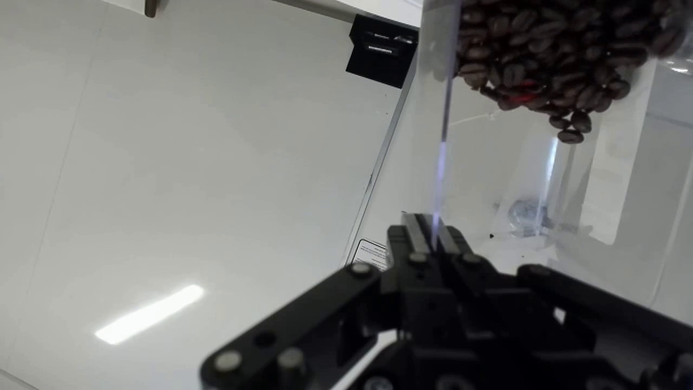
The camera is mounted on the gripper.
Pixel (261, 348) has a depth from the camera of 0.09 m.
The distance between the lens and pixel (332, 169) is 1.52 m.
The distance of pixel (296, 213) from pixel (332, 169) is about 0.22 m.
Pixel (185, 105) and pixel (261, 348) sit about 1.71 m from each other.
